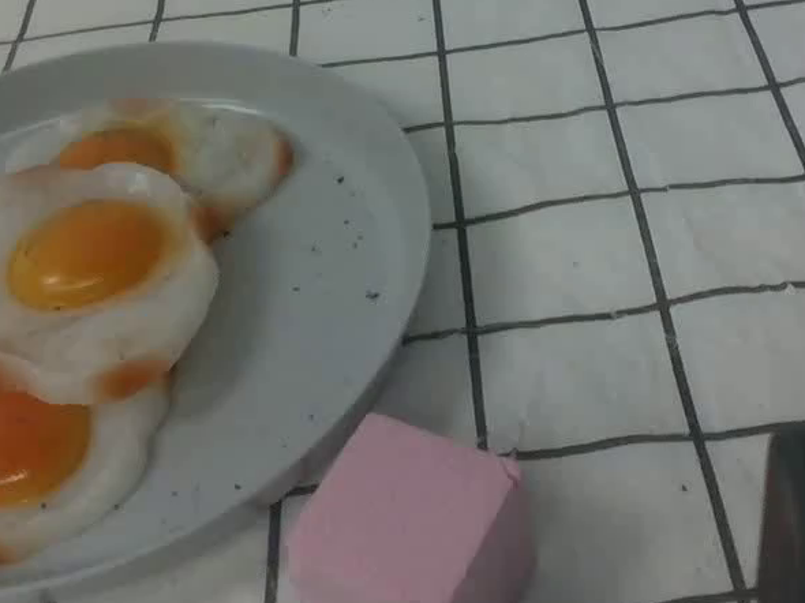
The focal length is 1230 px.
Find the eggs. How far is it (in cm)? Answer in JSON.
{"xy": [83, 265], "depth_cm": 31.3}
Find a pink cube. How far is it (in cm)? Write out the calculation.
Location: (411, 545)
Endpoints: (305, 503), (517, 600)
Size in the image = √((517 - 305)² + (600 - 503)²) = 233 px
True size ≈ 4.6 cm
Distance from the camera = focal length · true size / size in the image = 1230 · 4.6 / 233 = 24.3 cm
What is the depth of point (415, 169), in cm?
33.4
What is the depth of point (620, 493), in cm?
26.7
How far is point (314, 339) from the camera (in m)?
0.310
